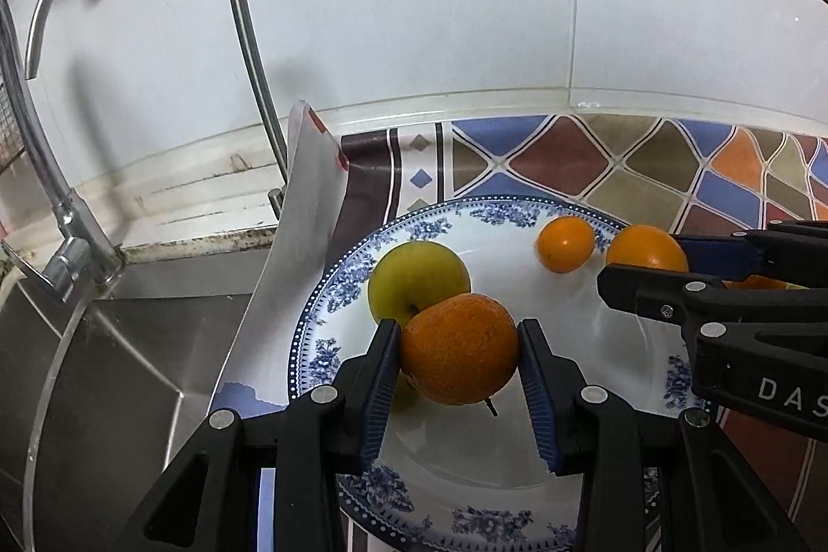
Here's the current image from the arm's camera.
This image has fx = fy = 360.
If the robot picked up the blue-and-white plate at pixel (492, 528) and carried it over to the dark orange at pixel (460, 348), would it move up or down in the image?
a) down
b) up
b)
Is the width of the small tangerine over 6 cm?
a) Yes
b) No
b)
Tell me whether the dark orange at pixel (460, 348) has to head closer to the camera or farther from the camera to reach the yellow-green apple.
a) closer
b) farther
b)
The yellow-green apple is the goal; which way does the blue-and-white plate at pixel (492, 528) move relative to the camera: farther or closer?
a) farther
b) closer
a)
Compared with the blue-and-white plate at pixel (492, 528), is the small tangerine closer to the camera or farther from it?
a) farther
b) closer
a)
Looking at the picture, would you say the small tangerine is left or right of the yellow-green apple?
a) left
b) right
b)
If someone slid the small tangerine over to the dark orange at pixel (460, 348), would it travel up or down in the frame?
a) down
b) up
a)
If the yellow-green apple were slid to the blue-and-white plate at pixel (492, 528), which way would it move in the image, down or up?
a) down
b) up
a)
